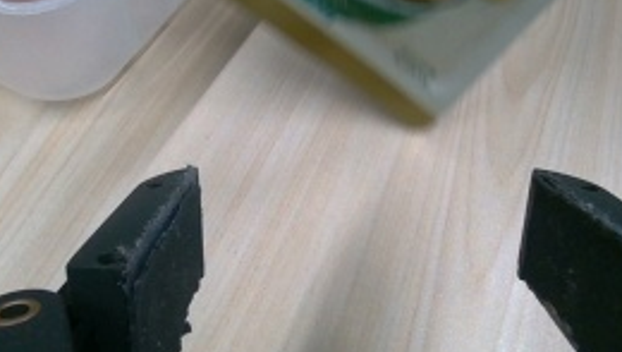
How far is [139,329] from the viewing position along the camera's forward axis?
2.84 inches

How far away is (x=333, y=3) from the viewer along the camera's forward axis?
161 millimetres

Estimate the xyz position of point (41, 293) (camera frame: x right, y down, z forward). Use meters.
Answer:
(-0.036, 0.016, 0.071)

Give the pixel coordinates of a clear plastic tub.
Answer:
(13,17)

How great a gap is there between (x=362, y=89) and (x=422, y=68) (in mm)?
24

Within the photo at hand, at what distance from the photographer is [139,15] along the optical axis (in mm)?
177

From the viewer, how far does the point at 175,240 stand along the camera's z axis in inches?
3.40

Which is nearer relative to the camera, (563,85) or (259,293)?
(259,293)

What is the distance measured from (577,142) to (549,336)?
0.261 feet

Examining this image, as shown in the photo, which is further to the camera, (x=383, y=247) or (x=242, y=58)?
(x=242, y=58)

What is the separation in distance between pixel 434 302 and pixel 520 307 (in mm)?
28

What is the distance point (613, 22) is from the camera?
23.7 cm

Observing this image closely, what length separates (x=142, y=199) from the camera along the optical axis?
0.289ft

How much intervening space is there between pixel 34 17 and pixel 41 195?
5.7 cm

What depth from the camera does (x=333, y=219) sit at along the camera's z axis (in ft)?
0.561

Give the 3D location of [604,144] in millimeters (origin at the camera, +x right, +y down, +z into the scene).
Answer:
(113, -12, 198)

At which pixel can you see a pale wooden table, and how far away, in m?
(386, 269), 0.164 m

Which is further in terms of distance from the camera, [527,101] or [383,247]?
[527,101]

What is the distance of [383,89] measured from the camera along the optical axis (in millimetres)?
184
